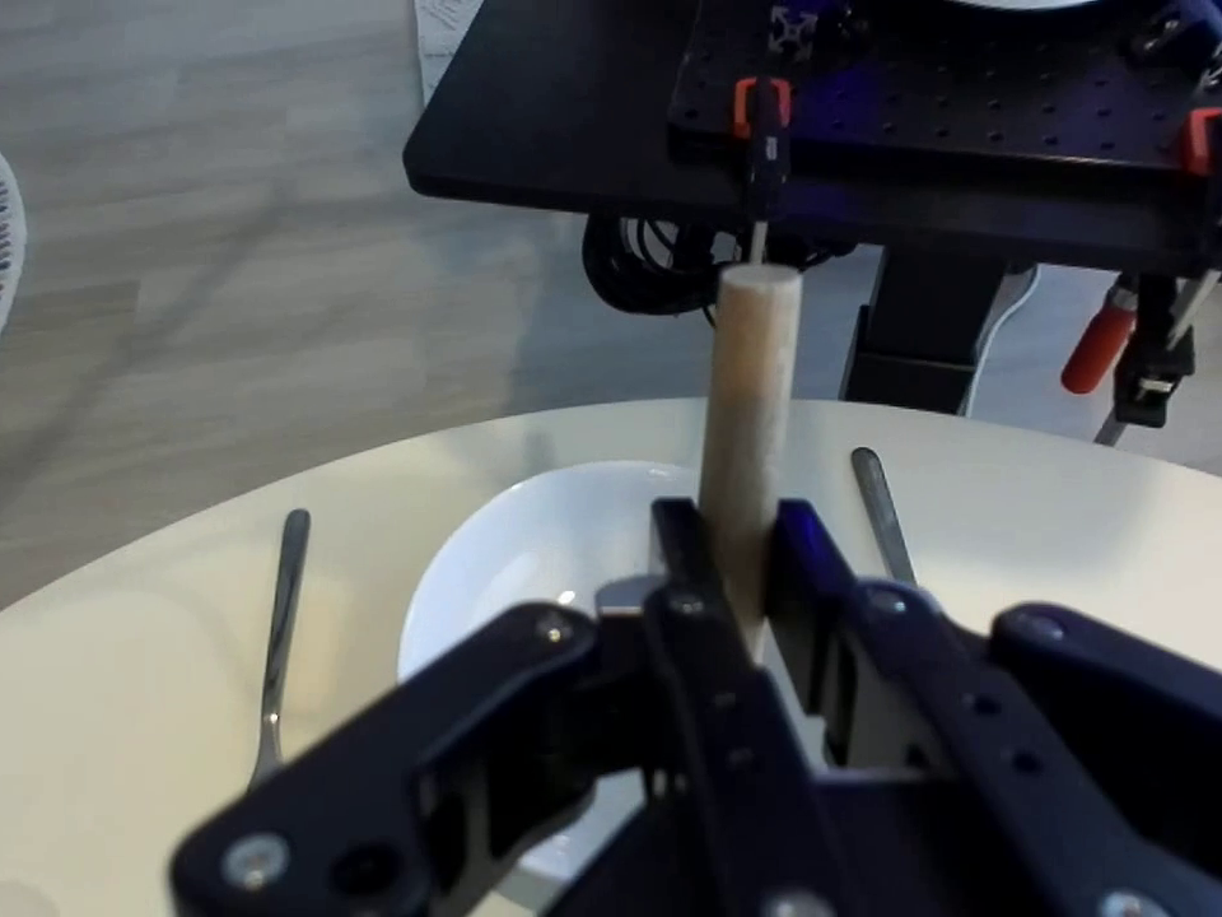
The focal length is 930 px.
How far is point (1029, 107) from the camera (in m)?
0.477
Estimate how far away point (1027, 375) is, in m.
1.444
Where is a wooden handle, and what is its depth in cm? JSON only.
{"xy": [759, 294], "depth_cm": 14.7}
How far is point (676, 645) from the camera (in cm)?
11.7
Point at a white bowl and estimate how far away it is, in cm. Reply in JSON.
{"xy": [549, 543], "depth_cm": 42.2}
